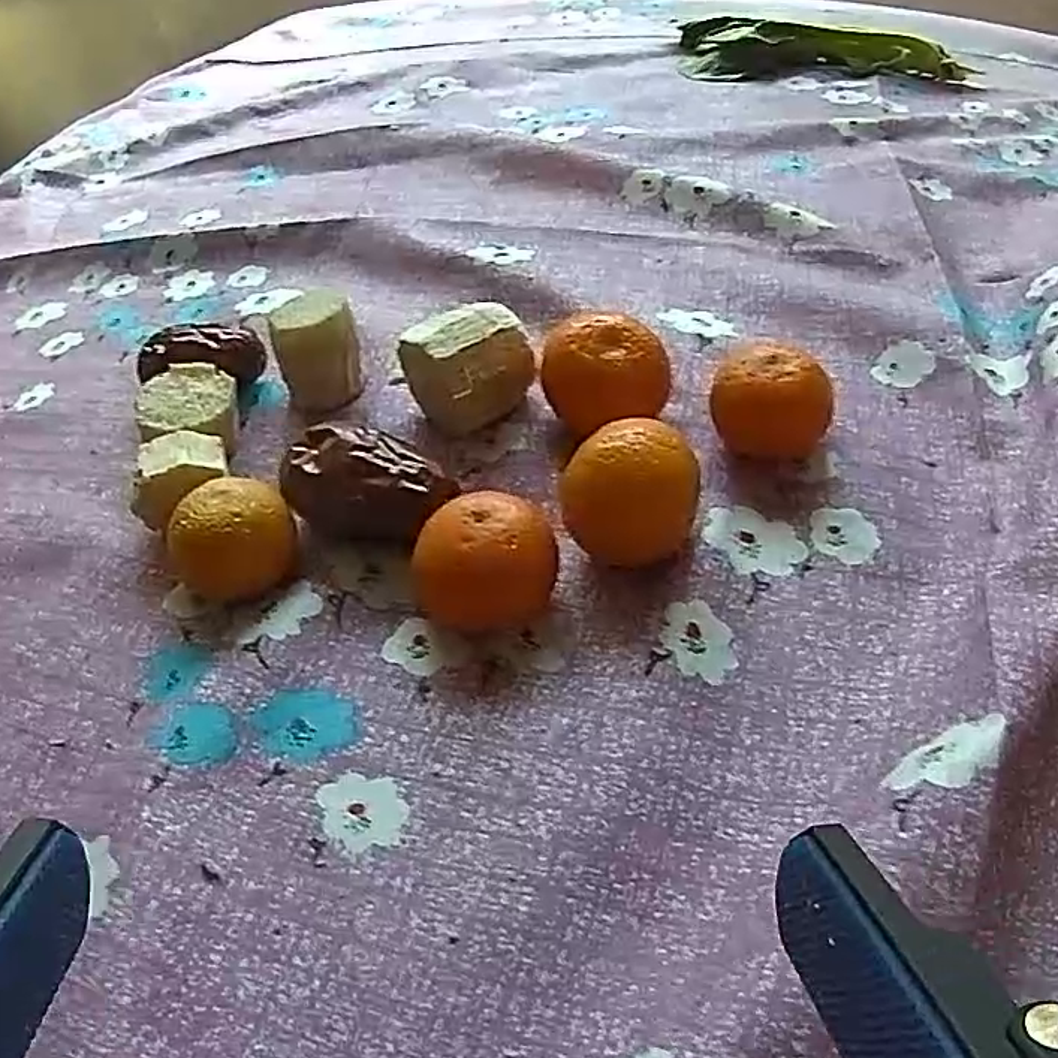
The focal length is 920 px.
- estimated width of the pale rough chunk near (463, 359): 3.6 centimeters.
